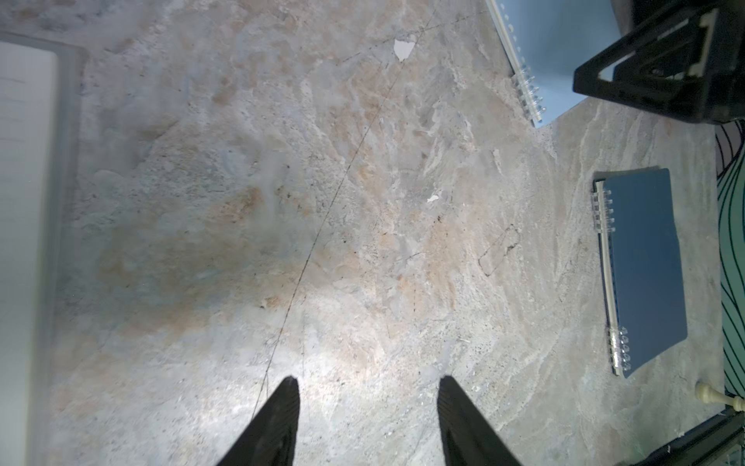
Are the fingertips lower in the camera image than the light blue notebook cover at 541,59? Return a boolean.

True

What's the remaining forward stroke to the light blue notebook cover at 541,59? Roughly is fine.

10 in

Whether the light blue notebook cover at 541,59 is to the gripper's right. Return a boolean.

True

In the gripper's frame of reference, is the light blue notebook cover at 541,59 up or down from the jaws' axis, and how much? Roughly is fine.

5 in up

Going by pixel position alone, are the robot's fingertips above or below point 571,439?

Above

